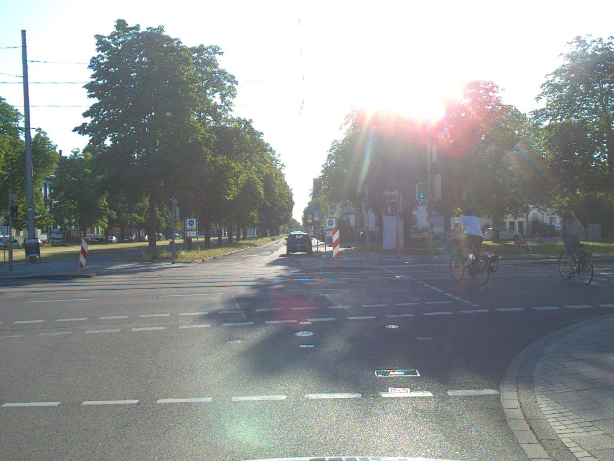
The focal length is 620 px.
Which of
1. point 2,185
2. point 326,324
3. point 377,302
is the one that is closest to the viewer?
point 326,324

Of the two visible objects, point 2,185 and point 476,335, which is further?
point 2,185

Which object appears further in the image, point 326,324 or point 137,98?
point 137,98

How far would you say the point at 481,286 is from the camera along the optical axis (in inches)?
590

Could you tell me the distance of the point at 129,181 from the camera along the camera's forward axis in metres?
35.1

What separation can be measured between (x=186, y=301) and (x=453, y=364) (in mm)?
7488

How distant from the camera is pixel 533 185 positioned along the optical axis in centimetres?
3604

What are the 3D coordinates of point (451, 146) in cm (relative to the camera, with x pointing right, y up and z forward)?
(801, 439, 3397)

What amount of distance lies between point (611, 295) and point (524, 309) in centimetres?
291

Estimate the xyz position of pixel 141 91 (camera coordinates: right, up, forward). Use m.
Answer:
(-10.41, 8.35, 39.31)

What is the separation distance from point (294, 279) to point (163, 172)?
20.2 m

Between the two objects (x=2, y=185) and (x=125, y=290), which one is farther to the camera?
(x=2, y=185)

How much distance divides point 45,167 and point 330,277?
2186 inches

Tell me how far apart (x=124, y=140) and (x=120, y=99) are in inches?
85.2

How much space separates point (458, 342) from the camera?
8.42 metres

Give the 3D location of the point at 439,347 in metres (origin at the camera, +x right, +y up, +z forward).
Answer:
(1.74, -1.46, 8.04)

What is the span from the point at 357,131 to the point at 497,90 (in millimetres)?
14174

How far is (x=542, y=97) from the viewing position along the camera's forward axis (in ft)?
119

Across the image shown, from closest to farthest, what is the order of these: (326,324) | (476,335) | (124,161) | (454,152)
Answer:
(476,335) → (326,324) → (454,152) → (124,161)

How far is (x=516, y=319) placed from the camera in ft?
32.9

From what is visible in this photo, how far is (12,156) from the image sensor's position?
6799 centimetres

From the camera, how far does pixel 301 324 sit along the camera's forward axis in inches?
394

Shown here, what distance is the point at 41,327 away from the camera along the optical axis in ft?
34.2
